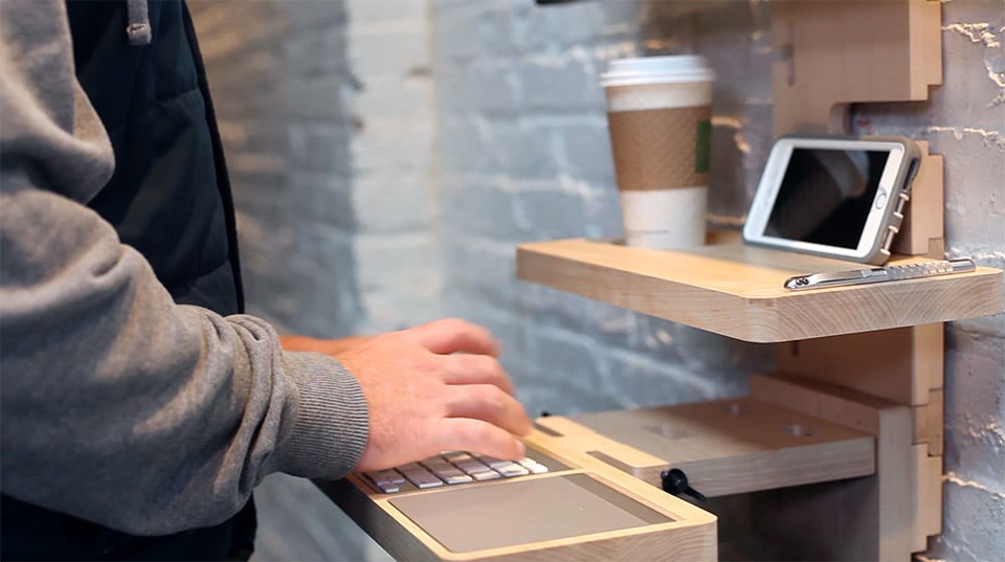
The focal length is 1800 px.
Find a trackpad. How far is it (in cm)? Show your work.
Position in the image: (522, 512)
Edge pixels: (391, 503), (669, 518)
Size in the image = √((669 − 391)² + (518 − 503)²) = 278 px
Actual size ≈ 17.5 cm
Depth = focal length × actual size ÷ size in the image = 1800 × 17.5 ÷ 278 = 113.3 cm
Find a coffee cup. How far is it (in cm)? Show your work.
Position in the image: (662, 147)
Edge pixels: (655, 57), (666, 247)
Size in the image = √((666 − 655)² + (247 − 57)²) = 190 px
Actual size ≈ 14.8 cm
Depth = focal length × actual size ÷ size in the image = 1800 × 14.8 ÷ 190 = 140.2 cm
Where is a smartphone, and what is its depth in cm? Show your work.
Position in the image: (833, 197)
Edge pixels: (747, 216), (913, 178)
Size in the image = √((913 − 747)² + (216 − 178)²) = 170 px
Actual size ≈ 12.2 cm
Depth = focal length × actual size ÷ size in the image = 1800 × 12.2 ÷ 170 = 129.2 cm
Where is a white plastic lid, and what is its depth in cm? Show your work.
Position in the image: (656, 70)
Edge pixels: (600, 75), (710, 68)
Size in the image = √((710 − 600)² + (75 − 68)²) = 110 px
Actual size ≈ 8.5 cm
Depth = focal length × actual size ÷ size in the image = 1800 × 8.5 ÷ 110 = 139.1 cm
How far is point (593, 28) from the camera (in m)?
1.747
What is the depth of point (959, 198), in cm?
127.1
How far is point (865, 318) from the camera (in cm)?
116.2
